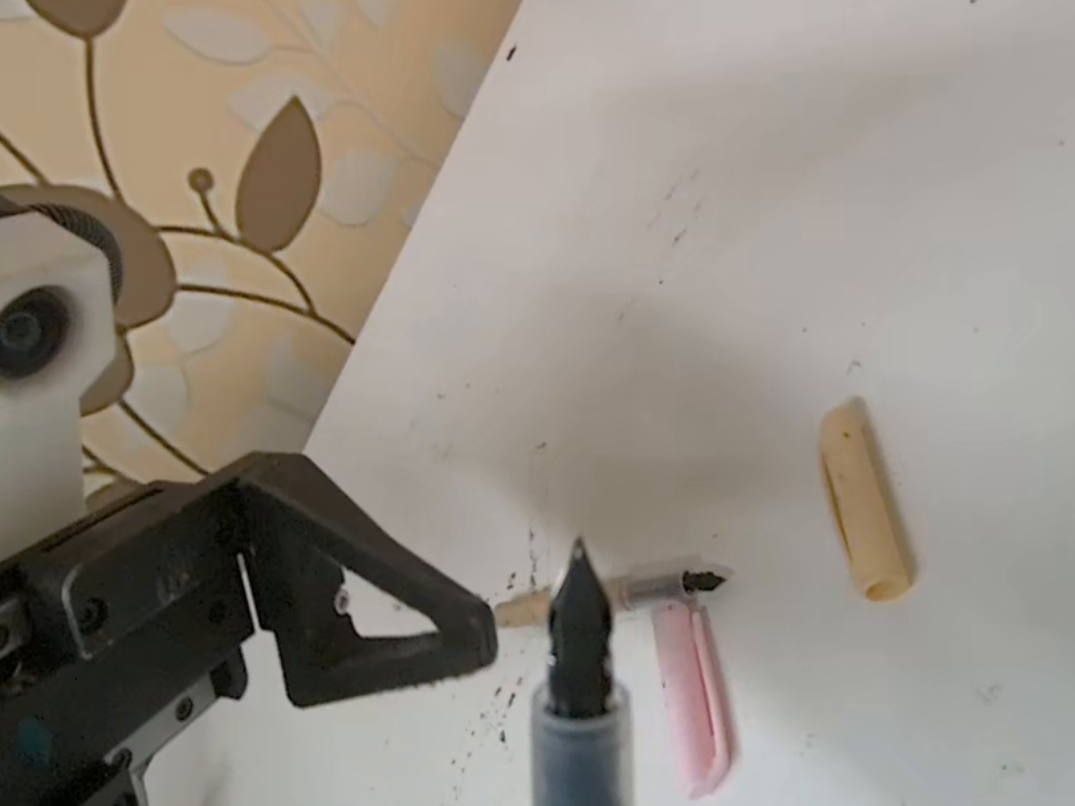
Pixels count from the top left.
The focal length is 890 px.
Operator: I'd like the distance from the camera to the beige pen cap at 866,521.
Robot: 25.9 centimeters
